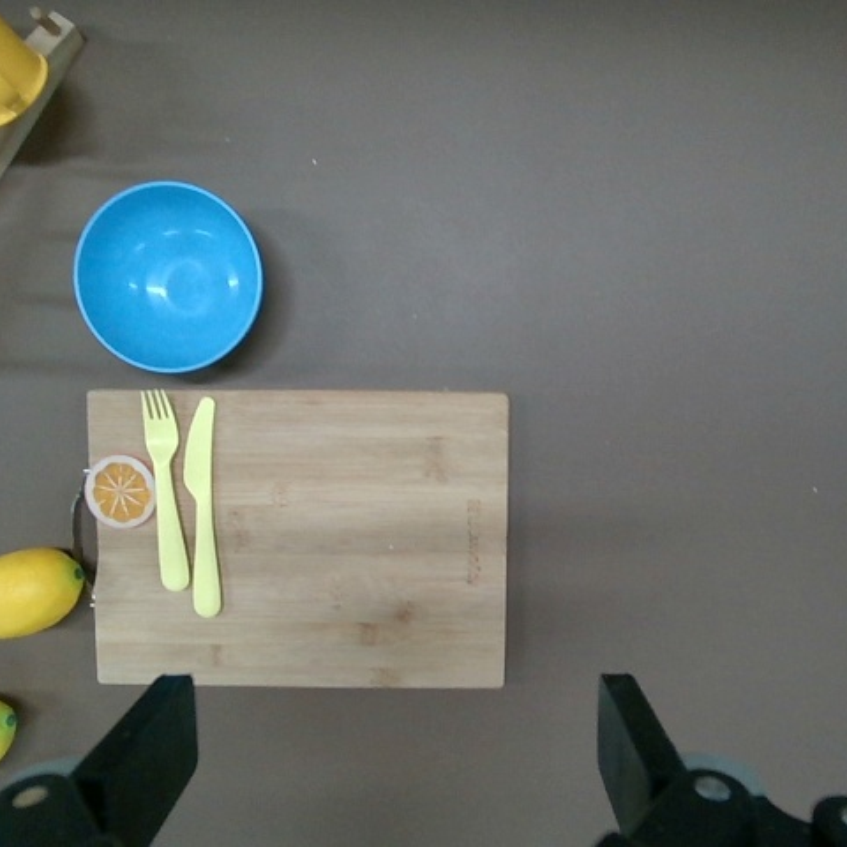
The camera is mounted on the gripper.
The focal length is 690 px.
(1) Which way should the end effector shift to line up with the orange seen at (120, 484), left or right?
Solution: left
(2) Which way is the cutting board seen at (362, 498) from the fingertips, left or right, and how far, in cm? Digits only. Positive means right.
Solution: -5.2
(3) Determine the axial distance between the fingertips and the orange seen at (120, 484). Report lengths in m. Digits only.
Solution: 0.369
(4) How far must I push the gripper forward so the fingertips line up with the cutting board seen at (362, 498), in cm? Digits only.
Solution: 37.4
